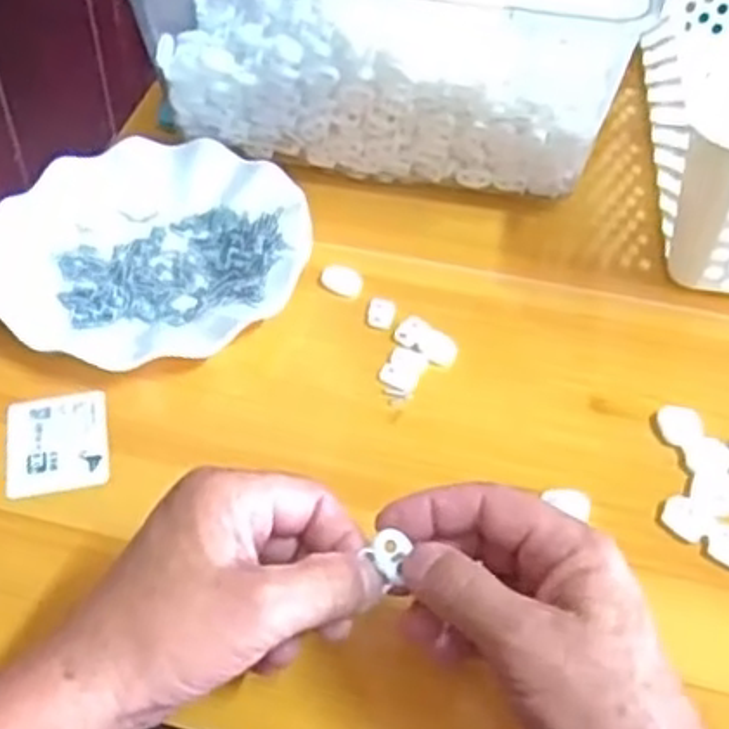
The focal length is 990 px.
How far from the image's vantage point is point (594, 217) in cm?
61.3

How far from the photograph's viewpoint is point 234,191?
1.994ft

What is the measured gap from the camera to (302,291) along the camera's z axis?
56.7cm

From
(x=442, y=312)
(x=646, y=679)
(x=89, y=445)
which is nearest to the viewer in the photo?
(x=646, y=679)

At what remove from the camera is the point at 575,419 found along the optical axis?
51.0 centimetres

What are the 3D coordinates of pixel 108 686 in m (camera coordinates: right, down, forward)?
(-0.086, 0.108, 0.330)

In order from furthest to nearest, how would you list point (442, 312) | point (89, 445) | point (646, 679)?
point (442, 312)
point (89, 445)
point (646, 679)

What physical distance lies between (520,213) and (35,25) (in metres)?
0.63

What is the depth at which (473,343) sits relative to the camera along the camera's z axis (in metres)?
0.54

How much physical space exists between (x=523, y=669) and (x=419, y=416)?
0.631 ft

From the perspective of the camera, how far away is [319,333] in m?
0.55

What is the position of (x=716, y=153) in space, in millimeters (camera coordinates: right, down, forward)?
(173, -104, 495)

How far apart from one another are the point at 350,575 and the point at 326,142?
323mm

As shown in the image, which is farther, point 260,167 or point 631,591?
point 260,167

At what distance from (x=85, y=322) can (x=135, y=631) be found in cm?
24.3

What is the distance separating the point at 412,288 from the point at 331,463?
0.430 ft

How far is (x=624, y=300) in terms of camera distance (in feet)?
1.85

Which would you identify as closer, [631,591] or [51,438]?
[631,591]

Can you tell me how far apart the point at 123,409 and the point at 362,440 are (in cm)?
12.6

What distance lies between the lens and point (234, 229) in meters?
0.58

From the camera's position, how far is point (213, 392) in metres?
0.52

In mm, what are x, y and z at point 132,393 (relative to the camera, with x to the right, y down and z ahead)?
(-123, 16, 516)

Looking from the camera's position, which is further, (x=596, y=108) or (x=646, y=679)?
(x=596, y=108)
